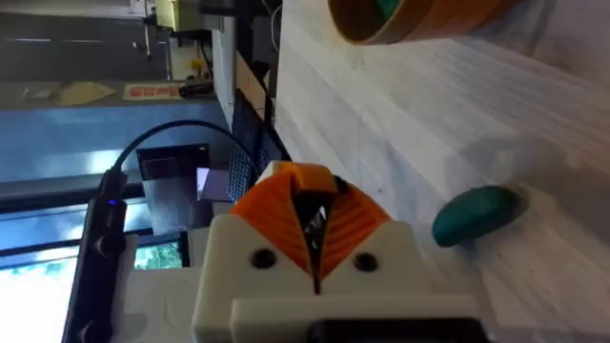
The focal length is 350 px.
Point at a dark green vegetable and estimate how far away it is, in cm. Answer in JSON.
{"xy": [477, 211], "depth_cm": 25.0}
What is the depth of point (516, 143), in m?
0.247
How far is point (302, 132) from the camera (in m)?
0.678
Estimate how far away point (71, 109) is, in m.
2.578
